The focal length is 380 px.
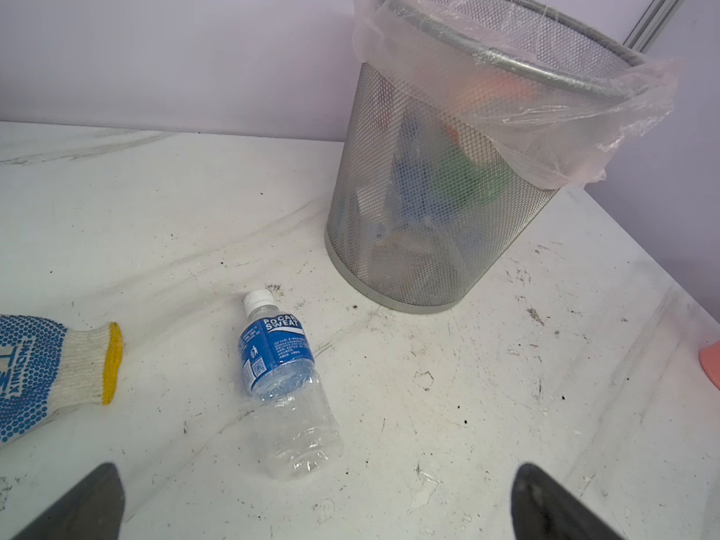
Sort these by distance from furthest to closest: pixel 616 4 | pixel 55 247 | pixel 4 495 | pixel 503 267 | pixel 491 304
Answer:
pixel 616 4, pixel 503 267, pixel 491 304, pixel 55 247, pixel 4 495

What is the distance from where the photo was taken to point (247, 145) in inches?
24.06

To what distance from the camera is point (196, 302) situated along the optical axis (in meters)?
0.40

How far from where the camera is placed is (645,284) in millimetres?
685

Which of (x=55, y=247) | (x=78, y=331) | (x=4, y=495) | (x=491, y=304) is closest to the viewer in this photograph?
(x=4, y=495)

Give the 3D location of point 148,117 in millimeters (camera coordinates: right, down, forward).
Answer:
(-339, -227, 582)

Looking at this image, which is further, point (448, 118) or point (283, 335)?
point (283, 335)

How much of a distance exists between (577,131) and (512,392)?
0.28m

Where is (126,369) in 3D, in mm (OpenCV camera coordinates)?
(-216, 86, 335)

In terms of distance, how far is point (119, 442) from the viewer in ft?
0.98

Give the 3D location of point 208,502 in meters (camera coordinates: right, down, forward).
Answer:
(-0.120, 0.171, 0.293)

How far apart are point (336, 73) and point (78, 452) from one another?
23.47 inches

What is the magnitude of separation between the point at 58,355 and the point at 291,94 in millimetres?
496

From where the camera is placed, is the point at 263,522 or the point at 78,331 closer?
the point at 263,522

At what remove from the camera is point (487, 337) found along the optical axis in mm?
499

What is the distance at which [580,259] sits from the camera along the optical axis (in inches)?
26.65

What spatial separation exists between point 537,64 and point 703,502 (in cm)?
45.6

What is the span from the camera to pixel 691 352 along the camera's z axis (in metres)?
0.60

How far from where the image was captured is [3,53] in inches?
18.20

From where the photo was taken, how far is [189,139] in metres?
0.58

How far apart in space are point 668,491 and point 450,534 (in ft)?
0.86

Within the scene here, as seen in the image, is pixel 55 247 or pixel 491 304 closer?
pixel 55 247

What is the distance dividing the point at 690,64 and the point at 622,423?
25.23 inches
